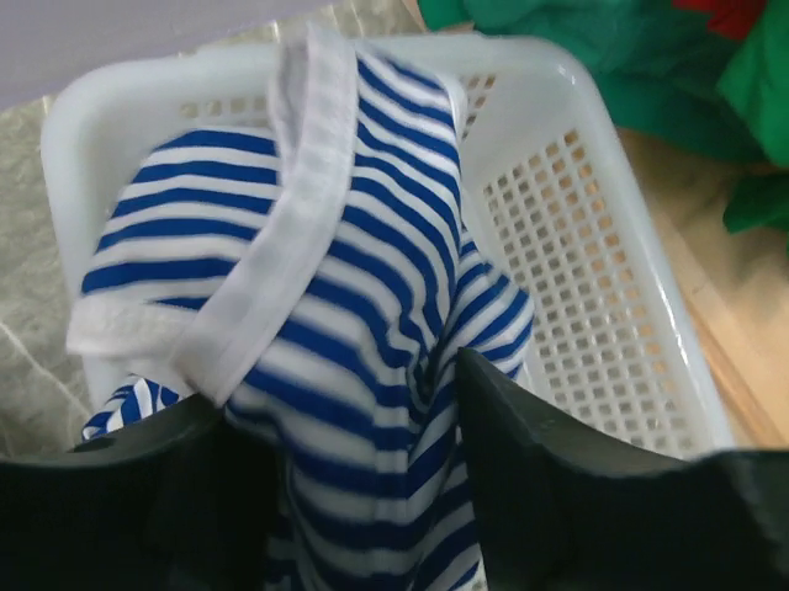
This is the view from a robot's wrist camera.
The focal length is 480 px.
**Does the white basket near (555, 200) appear on the right-hand side relative to the gripper? Answer yes or no.**
Yes

**The striped cloth near (349, 390), left or right of the fingertips, and how much, in meters?**
Left: 0.003 metres

**How far must the end effector move forward until its tips are level with the white basket near (555, 200), in meters?**
0.149 metres

